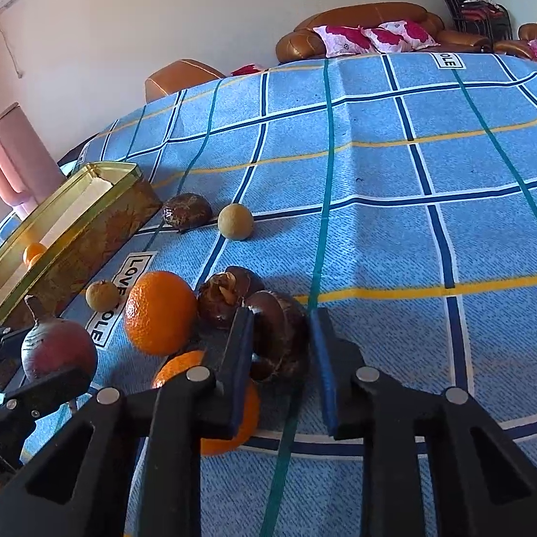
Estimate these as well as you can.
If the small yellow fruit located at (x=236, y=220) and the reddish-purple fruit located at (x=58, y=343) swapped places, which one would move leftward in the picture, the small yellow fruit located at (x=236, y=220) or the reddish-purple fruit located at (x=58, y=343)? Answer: the small yellow fruit
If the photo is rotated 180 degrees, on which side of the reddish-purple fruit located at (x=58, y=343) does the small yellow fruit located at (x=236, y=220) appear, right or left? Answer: left
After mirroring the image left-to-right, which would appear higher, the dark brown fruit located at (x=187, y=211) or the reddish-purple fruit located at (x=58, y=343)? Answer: the dark brown fruit
